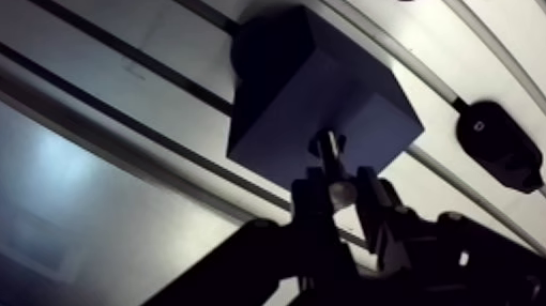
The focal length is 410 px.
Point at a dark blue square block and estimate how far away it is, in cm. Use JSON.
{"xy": [316, 87], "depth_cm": 18.8}
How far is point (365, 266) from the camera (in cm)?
38.2
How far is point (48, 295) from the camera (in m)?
0.405
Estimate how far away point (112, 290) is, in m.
0.390
